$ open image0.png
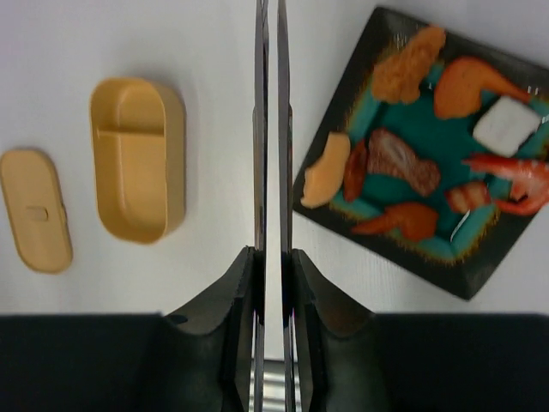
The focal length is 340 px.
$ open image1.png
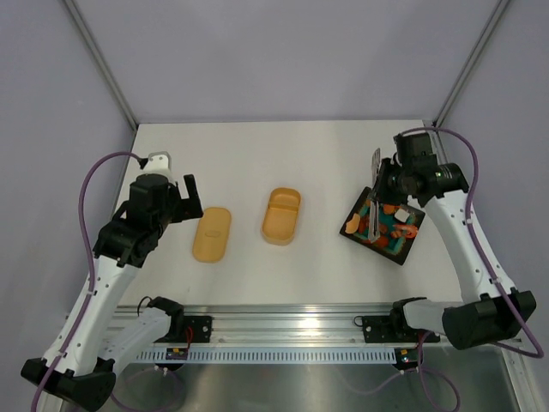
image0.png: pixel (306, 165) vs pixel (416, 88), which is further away pixel (306, 165)
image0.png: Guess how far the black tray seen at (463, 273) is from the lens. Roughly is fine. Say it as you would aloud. thirty-two centimetres
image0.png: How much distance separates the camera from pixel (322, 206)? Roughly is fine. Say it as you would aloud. thirty-five centimetres
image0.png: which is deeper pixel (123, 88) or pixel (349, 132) pixel (123, 88)
